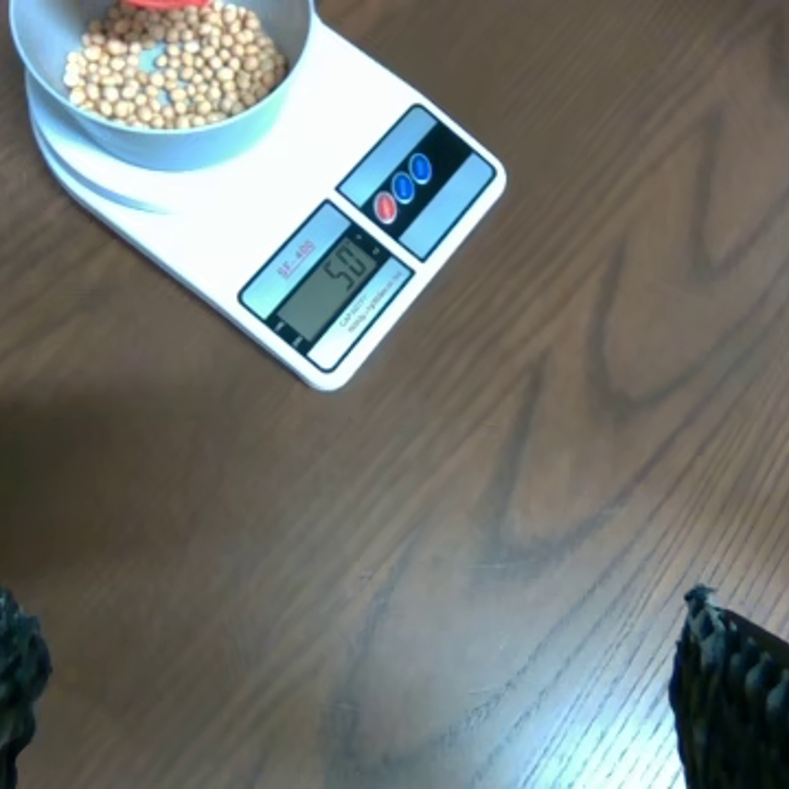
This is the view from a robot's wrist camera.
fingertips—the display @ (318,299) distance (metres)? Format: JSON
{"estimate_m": 0.248}
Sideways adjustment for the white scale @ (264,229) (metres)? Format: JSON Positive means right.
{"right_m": -0.046}
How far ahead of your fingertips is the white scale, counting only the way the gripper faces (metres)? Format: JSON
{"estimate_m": 0.260}
